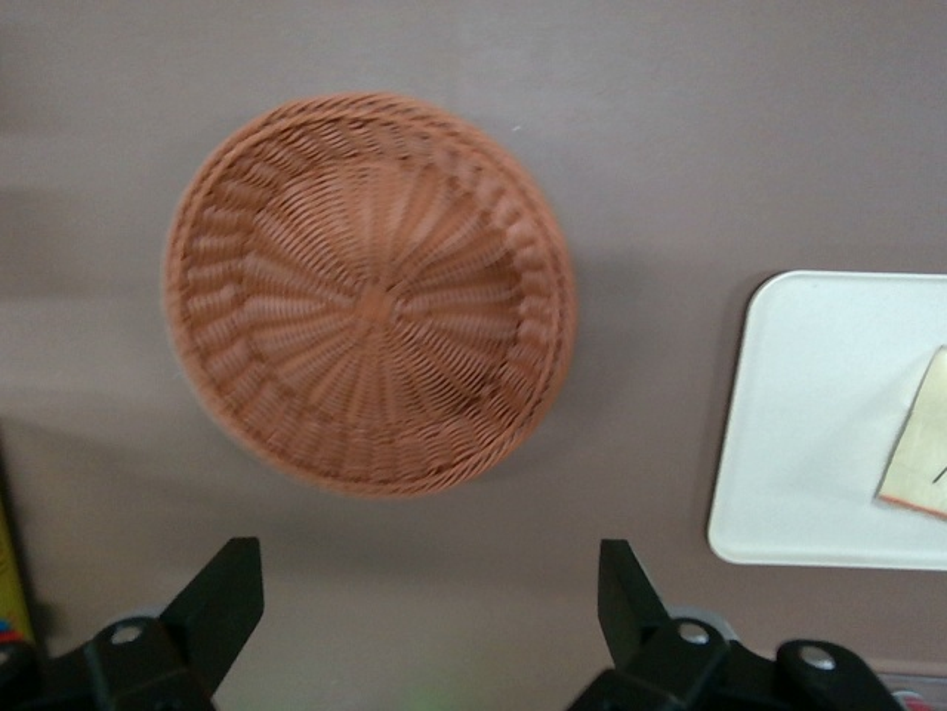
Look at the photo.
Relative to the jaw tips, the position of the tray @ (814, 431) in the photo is higher.
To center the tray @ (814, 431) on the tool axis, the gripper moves 12 inches to the right and 2 inches down.
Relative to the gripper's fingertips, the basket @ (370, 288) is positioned 3 inches to the left, 2 inches up and 12 inches forward.
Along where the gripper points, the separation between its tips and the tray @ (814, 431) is 12 inches.
